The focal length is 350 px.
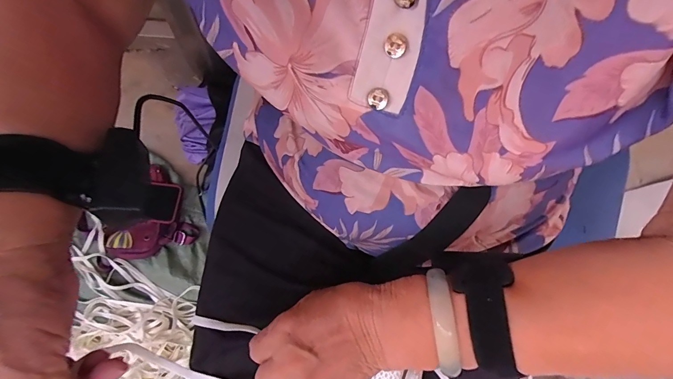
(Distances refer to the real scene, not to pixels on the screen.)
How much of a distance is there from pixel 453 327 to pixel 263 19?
0.211 metres

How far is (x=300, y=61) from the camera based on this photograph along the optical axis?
208mm

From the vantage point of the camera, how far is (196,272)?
2.328 feet

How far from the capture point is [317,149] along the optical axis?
0.988 ft

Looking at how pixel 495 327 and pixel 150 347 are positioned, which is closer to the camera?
pixel 495 327

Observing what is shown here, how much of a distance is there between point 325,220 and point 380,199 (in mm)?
71

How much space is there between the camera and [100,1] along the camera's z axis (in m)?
0.245

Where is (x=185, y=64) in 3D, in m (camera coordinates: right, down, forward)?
(-0.381, -0.315, 0.888)

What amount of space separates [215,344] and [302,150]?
0.195 meters

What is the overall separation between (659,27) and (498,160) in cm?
8.8

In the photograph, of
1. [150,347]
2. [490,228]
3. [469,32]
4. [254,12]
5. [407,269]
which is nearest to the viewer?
[469,32]

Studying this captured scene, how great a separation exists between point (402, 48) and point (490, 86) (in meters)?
0.051

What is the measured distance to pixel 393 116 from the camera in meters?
0.209

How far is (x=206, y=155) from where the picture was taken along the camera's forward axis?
776 mm

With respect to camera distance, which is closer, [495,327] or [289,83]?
[495,327]

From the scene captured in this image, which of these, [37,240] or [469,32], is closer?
[469,32]

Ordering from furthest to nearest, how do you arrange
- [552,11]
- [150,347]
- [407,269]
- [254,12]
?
[150,347]
[407,269]
[254,12]
[552,11]

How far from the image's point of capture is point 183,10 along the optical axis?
63.7 centimetres

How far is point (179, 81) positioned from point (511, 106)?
0.893 m

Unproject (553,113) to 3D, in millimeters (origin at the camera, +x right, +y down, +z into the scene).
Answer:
(107, -38, 174)

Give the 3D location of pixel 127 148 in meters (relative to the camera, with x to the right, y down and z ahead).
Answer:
(-0.156, -0.031, 0.262)

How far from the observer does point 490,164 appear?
0.688 ft

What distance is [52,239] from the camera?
216 millimetres
